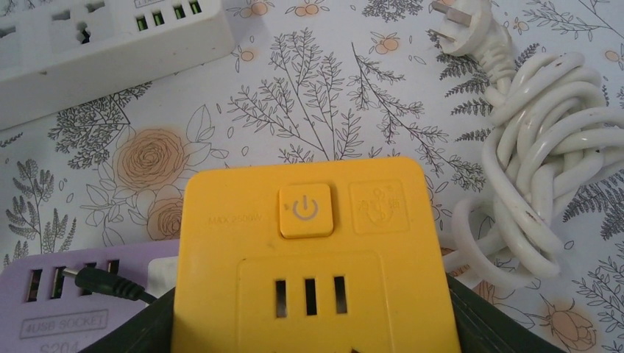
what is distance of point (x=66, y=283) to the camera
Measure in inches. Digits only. 5.0
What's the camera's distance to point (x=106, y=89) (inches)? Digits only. 7.5
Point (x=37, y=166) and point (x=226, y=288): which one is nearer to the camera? point (x=226, y=288)
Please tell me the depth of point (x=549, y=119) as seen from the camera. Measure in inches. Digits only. 5.6
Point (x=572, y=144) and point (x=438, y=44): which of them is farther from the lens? point (x=438, y=44)
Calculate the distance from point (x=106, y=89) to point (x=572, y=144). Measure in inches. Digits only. 9.8
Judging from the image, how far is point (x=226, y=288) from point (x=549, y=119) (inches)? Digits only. 6.1
